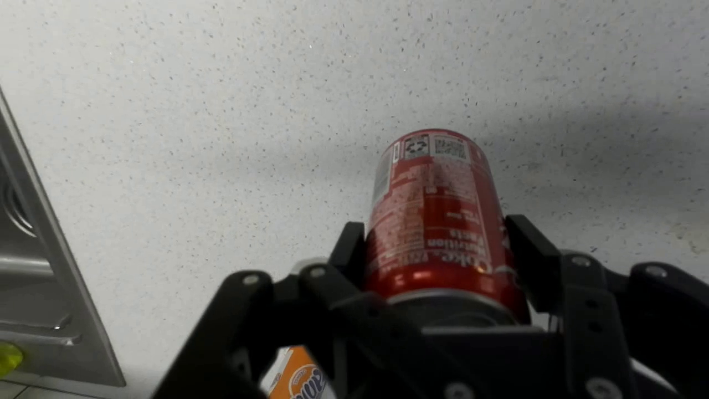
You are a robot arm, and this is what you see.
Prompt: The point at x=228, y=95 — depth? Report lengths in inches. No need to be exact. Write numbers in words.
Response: Fourteen inches

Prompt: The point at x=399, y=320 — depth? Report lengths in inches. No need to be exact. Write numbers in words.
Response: Four inches

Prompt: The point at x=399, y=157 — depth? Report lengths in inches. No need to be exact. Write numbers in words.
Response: Seven inches

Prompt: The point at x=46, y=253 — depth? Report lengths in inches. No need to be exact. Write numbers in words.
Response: Twenty inches

